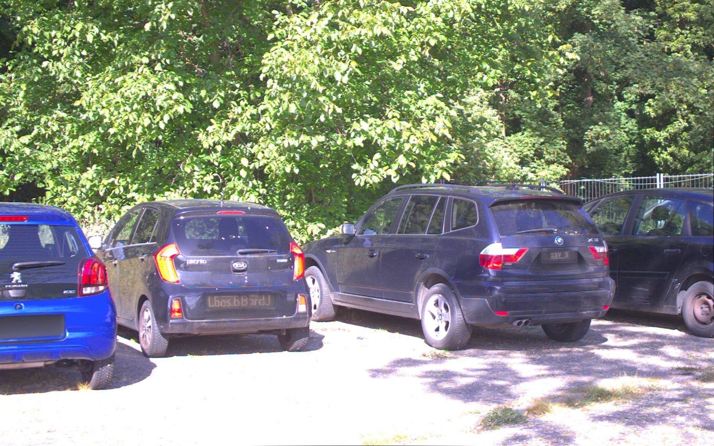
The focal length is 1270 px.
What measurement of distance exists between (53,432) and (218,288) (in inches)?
132

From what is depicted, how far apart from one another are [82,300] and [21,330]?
51 cm

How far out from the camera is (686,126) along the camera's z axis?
3880 cm

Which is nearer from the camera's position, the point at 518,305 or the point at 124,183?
the point at 518,305

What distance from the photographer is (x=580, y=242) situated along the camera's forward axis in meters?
12.7

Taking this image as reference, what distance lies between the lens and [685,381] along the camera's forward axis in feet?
36.4

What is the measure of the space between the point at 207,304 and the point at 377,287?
118 inches

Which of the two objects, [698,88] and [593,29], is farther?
[593,29]

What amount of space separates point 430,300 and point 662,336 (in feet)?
9.64

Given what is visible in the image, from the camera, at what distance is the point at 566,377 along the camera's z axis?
1126cm

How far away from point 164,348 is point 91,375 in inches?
64.5

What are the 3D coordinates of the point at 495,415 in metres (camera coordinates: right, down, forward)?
(1.02, 1.43, 9.29)

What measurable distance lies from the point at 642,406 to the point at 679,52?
31.1 metres

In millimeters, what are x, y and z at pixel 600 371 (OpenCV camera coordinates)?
(2258, 1399, 11693)

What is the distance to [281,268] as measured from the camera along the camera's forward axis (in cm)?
1226

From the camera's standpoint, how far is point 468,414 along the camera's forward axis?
933 cm

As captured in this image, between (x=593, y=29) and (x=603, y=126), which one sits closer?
(x=603, y=126)

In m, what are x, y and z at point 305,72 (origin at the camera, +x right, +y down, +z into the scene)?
(-0.70, -2.07, 18.19)

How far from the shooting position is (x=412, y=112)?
67.4 ft

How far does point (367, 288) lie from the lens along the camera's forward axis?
48.4ft

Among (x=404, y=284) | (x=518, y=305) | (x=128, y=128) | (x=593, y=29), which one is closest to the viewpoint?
(x=518, y=305)

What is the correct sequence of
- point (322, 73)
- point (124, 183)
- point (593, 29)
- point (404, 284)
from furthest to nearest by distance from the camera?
point (593, 29), point (124, 183), point (322, 73), point (404, 284)

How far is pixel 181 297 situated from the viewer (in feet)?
38.1
